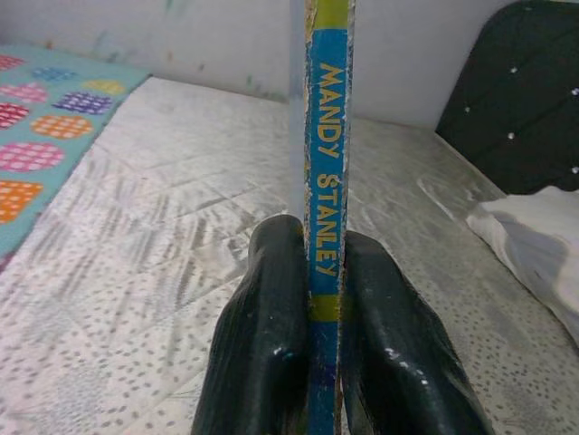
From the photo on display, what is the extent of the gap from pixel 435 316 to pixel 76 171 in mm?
818

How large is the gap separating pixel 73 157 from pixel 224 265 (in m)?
0.440

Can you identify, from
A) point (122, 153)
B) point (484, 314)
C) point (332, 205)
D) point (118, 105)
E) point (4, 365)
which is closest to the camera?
point (332, 205)

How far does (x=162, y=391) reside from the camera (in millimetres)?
417

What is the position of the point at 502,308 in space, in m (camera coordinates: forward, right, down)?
(0.707, 0.399, 0.174)

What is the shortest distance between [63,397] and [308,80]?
45.7 centimetres

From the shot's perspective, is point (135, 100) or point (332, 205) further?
point (135, 100)

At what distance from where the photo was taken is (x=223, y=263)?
61.3 centimetres

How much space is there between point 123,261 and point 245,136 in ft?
1.972

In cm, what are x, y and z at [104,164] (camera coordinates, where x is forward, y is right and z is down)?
(77.9, -40.3, -11.3)

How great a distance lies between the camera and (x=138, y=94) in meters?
1.134

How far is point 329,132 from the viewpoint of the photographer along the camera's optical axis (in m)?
0.071

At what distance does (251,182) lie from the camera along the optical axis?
85.6 cm

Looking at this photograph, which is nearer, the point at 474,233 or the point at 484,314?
the point at 484,314

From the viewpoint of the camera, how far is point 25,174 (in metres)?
0.689

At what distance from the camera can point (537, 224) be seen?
78.6cm

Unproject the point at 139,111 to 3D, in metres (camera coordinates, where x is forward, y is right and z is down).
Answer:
(1.036, -0.436, -0.299)

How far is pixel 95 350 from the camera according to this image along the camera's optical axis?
439mm

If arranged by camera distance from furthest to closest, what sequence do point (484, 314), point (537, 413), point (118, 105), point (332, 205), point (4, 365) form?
point (118, 105), point (484, 314), point (537, 413), point (4, 365), point (332, 205)

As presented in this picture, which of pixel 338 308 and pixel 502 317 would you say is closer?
pixel 338 308

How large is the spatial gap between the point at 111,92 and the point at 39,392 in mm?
932

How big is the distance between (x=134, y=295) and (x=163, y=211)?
8.43 inches

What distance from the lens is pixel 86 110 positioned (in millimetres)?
960
